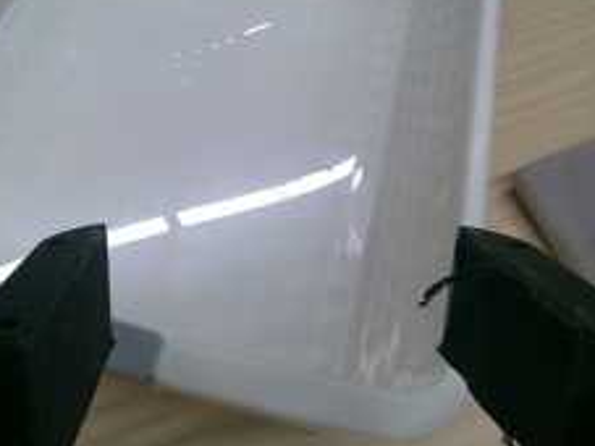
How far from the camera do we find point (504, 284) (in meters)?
0.09

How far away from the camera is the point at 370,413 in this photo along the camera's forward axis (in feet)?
0.42

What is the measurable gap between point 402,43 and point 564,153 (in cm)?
9.4

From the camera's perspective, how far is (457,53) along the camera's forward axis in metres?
0.20

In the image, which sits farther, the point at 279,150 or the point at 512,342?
the point at 279,150

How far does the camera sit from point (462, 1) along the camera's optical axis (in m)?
0.22

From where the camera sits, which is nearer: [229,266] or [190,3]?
[229,266]

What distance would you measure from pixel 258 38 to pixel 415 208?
13.5cm

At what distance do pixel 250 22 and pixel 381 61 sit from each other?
6.8 centimetres

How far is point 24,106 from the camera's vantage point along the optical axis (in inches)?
9.44

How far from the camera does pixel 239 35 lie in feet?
0.93

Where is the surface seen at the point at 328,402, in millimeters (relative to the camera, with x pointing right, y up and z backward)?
(7, -40, -127)

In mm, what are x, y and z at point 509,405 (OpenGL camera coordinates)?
(31, -27, -87)

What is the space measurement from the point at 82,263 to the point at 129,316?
0.416ft

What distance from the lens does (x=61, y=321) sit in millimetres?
74

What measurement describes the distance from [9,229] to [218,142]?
0.09 meters

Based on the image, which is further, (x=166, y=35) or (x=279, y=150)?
(x=166, y=35)

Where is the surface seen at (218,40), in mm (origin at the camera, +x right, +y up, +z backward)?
(-39, 89, -278)

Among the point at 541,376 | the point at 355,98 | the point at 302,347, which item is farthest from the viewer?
the point at 355,98

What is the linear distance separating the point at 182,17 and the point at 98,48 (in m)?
0.05

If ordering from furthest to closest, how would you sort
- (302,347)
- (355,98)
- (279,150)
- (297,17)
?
(297,17)
(355,98)
(279,150)
(302,347)

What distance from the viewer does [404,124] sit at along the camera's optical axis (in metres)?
0.26

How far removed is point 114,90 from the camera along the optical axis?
252 mm
